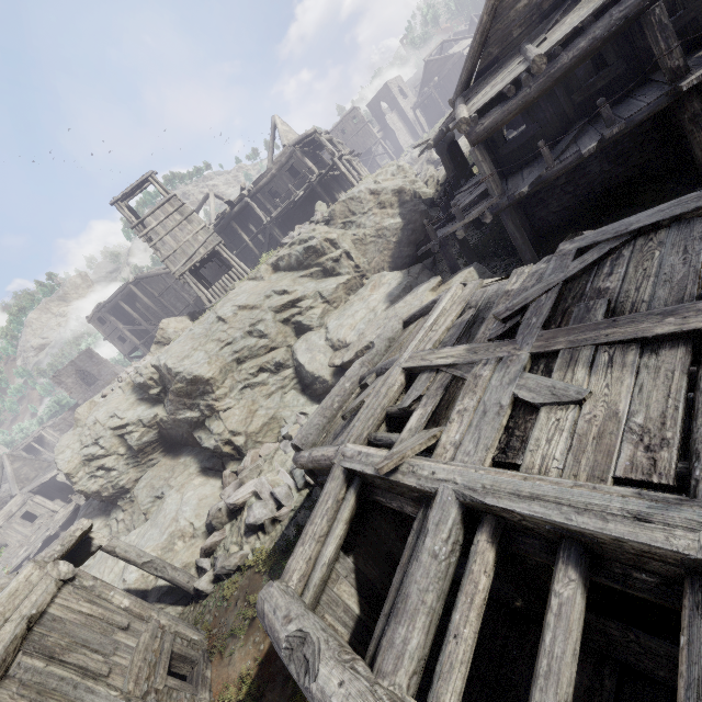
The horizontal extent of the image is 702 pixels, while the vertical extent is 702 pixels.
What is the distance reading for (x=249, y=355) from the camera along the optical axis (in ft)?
51.3

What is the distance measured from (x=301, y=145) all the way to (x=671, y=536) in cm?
3233

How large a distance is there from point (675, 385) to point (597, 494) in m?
1.30

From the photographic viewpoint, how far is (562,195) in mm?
12477

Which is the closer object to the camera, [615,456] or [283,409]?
[615,456]

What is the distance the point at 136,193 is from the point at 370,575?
1076 inches

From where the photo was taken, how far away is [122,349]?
134 ft

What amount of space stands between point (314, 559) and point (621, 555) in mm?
3777

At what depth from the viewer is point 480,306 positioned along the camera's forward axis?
6.68 meters

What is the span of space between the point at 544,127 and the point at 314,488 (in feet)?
46.1

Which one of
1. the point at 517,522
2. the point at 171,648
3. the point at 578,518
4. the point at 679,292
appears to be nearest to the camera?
the point at 578,518

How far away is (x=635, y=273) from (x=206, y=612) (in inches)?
524

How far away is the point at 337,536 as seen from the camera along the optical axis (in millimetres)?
4996

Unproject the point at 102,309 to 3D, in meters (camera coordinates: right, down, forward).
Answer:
(-27.67, -4.58, 39.09)

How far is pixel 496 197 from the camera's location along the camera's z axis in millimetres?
11188

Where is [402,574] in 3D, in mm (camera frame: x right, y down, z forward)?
(550, 2407, 3785)

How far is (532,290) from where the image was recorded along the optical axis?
5.60 m

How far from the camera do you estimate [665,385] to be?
3162 mm

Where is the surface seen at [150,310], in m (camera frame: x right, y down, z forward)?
(-23.70, -4.74, 41.56)

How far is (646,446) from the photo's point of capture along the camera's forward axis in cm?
288

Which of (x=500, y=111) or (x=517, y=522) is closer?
(x=517, y=522)

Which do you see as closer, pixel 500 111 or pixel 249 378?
pixel 500 111

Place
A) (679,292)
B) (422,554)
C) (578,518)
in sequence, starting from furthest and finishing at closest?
(679,292), (422,554), (578,518)
